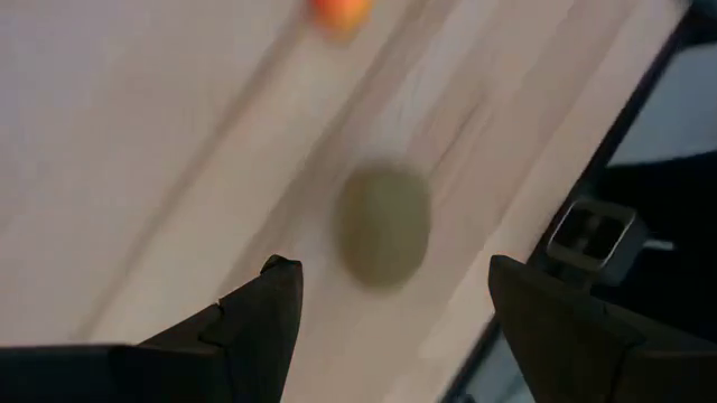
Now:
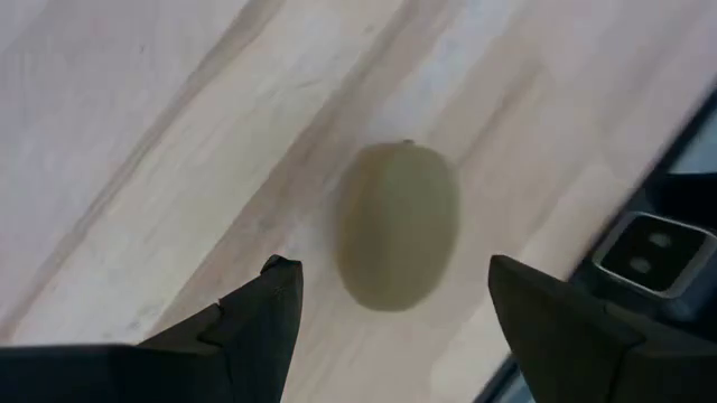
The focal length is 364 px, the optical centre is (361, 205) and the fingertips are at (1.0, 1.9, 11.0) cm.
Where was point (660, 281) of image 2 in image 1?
[595, 254]
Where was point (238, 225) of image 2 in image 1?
[263, 230]
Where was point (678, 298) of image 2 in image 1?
[609, 267]
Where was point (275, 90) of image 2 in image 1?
[283, 128]
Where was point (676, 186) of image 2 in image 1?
[612, 177]
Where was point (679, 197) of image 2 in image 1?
[616, 185]
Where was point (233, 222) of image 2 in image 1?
[261, 226]
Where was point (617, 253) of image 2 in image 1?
[563, 236]
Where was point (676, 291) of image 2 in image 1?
[605, 261]
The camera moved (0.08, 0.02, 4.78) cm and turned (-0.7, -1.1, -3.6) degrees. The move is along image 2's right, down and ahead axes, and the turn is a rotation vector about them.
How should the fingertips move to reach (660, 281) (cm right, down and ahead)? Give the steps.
Match in image 1: (595, 254)
Lens distortion: small
With the camera's turn undone = (595, 254) rotated by (0.7, 1.1, 3.6) degrees = (601, 265)
Shift in x = 601 - 660 = -59 px
Pixels from centre = 601 - 361 = 240 px
Depth = (focal length × move right - pixels from centre × move ahead) / shift = (364 × 0.08 - 240 × 4.78) / (-59) = (29.12 - 1147.2) / (-59) = -1118.08 / (-59) = 19.0 cm
Right of the camera ≈ 15.8 cm
Down from the camera ≈ 4.1 cm
From the fingertips = (right, down, depth) - fingertips = (15.8, 4.1, 19.0) - (1.0, 1.9, 11.0) = (14.8, 2.2, 8.0) cm
Is that point where the fingertips would close? no
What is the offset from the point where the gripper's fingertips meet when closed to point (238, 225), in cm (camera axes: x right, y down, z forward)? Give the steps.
Match in image 1: (263, 230)
Lens distortion: small
With the camera's turn undone = (263, 230) rotated by (0.7, 1.1, 3.6) degrees = (269, 219)
Shift in x = 269 - 238 = 31 px
Pixels from centre = 269 - 361 = -92 px
Depth = (focal length × move right - pixels from centre × move ahead) / shift = (364 × 0.08 - (-92) × 4.78) / 31 = (29.12 - (-439.76)) / 31 = 468.88 / 31 = 15.1 cm
Right of the camera = (x - centre x) × depth / focal length = (238 - 361) × 15.1 / 364 = -5.1 cm
Down from the camera = (y - centre y) × depth / focal length = (225 - 205) × 15.1 / 364 = 0.8 cm
From the fingertips = (right, down, depth) - fingertips = (-5.1, 0.8, 15.1) - (1.0, 1.9, 11.0) = (-6.1, -1.1, 4.1) cm
Is that point where the fingertips would close? no
